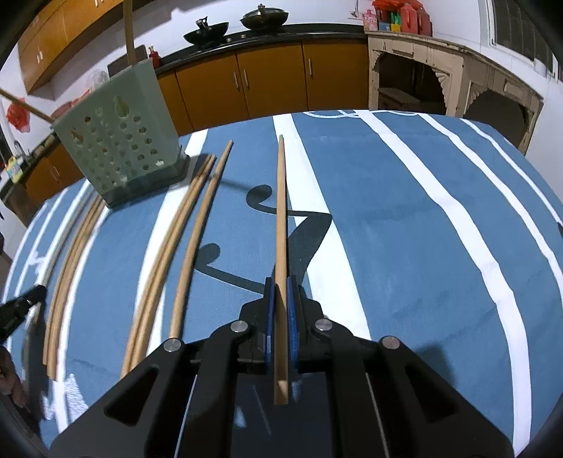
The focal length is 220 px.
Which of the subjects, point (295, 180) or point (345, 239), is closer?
point (345, 239)

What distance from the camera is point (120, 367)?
0.100 metres

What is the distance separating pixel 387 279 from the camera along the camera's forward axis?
0.415ft

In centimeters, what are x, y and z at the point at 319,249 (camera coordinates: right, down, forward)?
(2.6, 1.4, 14.9)

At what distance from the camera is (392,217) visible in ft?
0.521

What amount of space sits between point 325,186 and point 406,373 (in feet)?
0.543

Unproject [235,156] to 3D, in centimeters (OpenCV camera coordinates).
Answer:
(-5.4, -8.6, 24.5)

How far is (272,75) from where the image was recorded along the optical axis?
105.2 cm

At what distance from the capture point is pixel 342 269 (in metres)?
0.137

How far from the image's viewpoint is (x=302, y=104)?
122.0 centimetres

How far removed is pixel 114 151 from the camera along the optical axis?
0.571 feet

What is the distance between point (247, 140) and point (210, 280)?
195 millimetres

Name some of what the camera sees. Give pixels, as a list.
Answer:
- pale sideboard (440, 78)

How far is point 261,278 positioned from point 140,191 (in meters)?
0.196

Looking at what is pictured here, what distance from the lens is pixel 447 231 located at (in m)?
0.141

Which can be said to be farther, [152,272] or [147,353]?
[152,272]

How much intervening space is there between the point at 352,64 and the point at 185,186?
1.347 m

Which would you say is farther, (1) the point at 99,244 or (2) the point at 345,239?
(1) the point at 99,244
